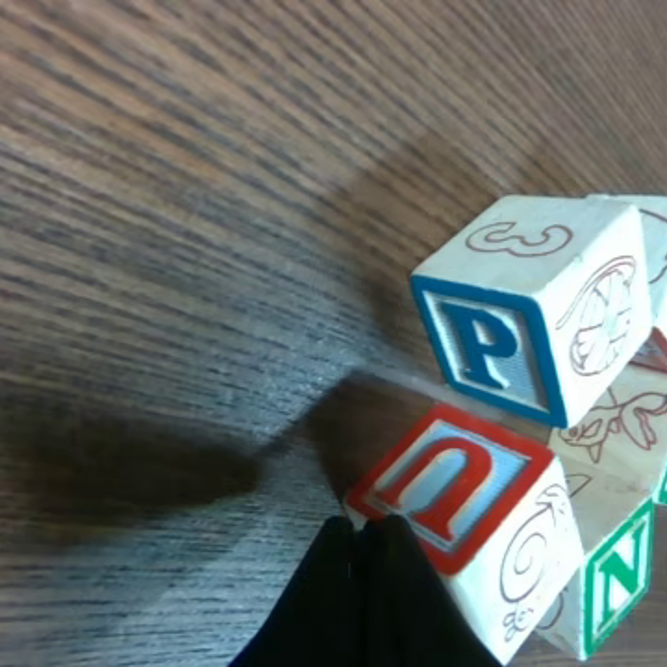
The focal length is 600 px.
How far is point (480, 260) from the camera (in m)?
0.10
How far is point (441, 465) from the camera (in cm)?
10.9
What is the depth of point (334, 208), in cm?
9.9
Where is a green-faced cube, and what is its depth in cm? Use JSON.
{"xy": [647, 434], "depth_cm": 14.0}
